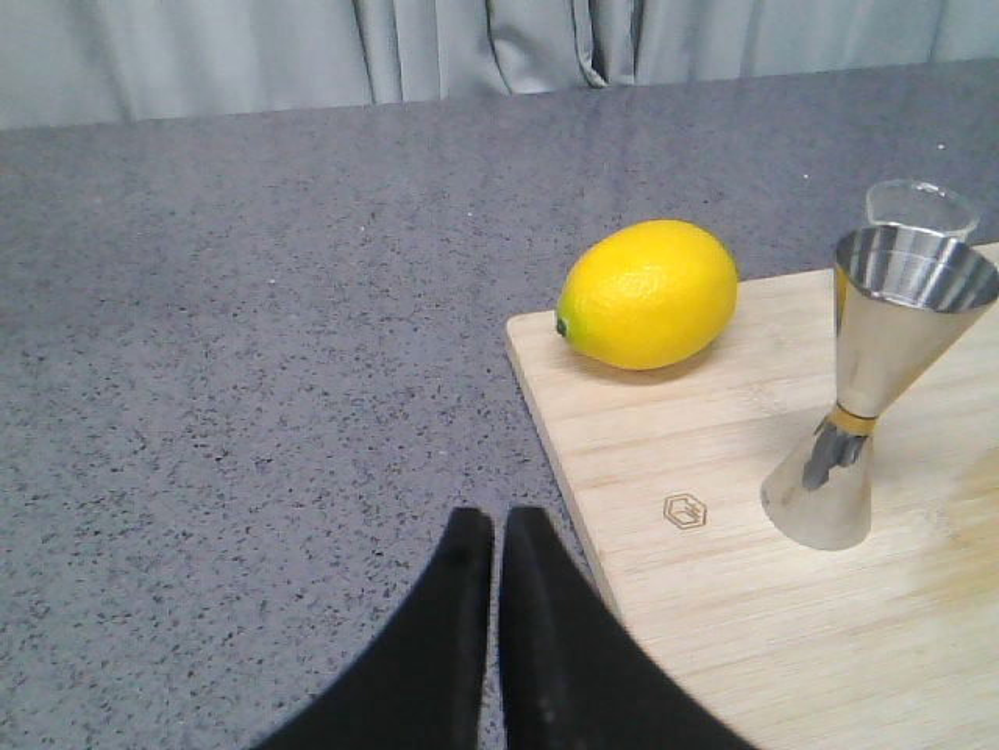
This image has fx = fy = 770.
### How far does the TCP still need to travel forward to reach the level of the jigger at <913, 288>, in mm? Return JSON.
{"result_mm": 140}

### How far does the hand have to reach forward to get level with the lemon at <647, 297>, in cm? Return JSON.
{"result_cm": 22}

